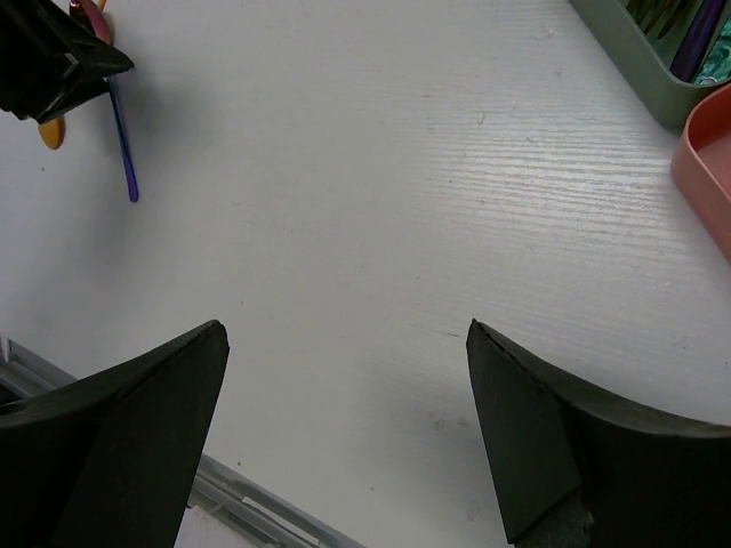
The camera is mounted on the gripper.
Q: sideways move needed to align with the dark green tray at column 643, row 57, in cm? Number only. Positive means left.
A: -12.4
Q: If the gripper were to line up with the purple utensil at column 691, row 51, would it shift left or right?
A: right
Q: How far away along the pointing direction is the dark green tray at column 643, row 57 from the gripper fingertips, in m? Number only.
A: 0.112
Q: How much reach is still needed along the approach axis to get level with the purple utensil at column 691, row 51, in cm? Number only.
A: 13.8
